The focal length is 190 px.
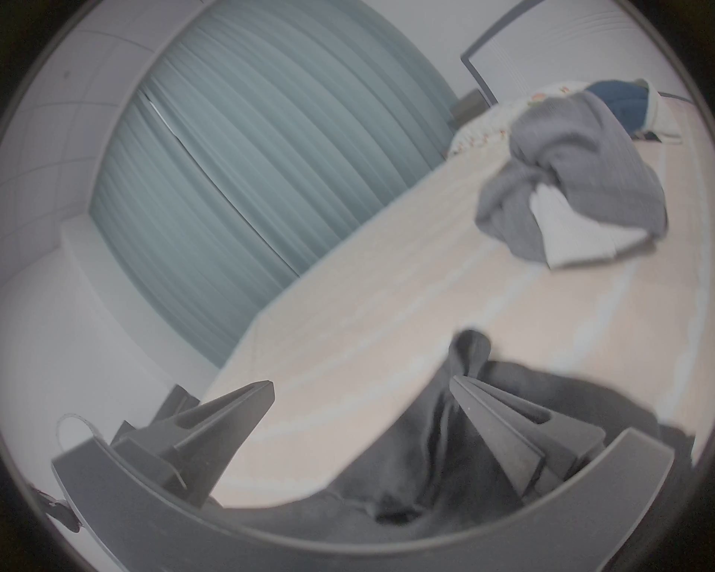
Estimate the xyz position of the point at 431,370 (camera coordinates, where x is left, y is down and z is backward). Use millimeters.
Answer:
(-62, 69, -146)

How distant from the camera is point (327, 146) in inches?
40.66

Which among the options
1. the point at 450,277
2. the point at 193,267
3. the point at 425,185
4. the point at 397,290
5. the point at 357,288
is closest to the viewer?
the point at 450,277

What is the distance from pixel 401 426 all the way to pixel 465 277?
0.528 feet

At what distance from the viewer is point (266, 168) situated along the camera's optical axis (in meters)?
1.069

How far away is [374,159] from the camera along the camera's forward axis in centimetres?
108.1

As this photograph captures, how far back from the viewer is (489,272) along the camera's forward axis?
17.4 centimetres

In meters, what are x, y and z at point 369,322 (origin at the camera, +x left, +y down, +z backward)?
(-0.017, 0.049, -0.263)

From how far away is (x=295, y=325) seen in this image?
0.478 metres

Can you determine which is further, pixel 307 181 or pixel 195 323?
pixel 195 323

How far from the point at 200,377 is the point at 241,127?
2.386m

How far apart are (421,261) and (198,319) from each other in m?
2.191

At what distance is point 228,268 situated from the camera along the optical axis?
1368 mm

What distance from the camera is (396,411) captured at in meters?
0.138

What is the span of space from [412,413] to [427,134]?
151.5 centimetres

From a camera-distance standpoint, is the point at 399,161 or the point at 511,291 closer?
the point at 511,291

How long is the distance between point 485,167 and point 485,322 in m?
0.478

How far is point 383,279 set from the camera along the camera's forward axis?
13.11 inches

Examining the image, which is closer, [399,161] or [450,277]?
[450,277]

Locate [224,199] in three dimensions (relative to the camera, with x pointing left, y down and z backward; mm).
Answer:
(945, -628, -1135)

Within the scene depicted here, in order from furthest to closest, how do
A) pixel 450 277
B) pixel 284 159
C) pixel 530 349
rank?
pixel 284 159
pixel 450 277
pixel 530 349

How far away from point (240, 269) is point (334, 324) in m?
1.378

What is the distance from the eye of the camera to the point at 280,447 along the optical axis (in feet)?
0.588
